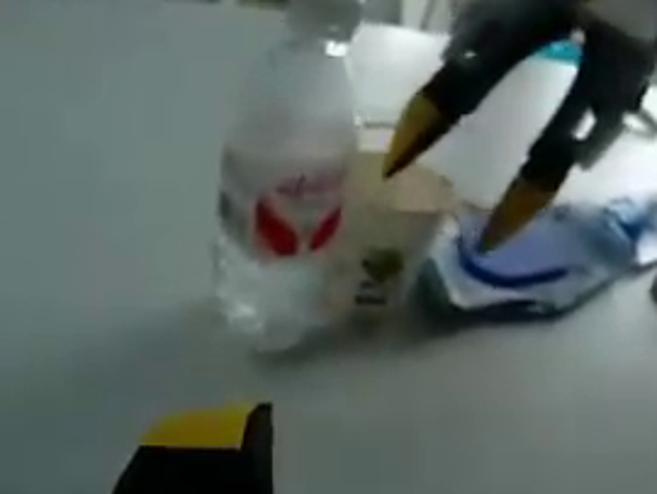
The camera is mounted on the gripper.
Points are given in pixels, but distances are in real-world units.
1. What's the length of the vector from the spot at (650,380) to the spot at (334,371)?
21.6 centimetres.
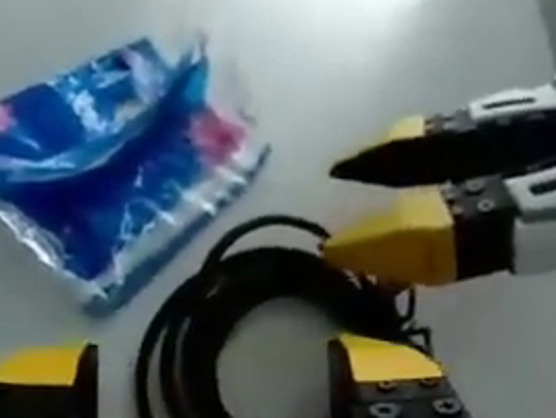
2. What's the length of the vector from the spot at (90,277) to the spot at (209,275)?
4.8 centimetres.
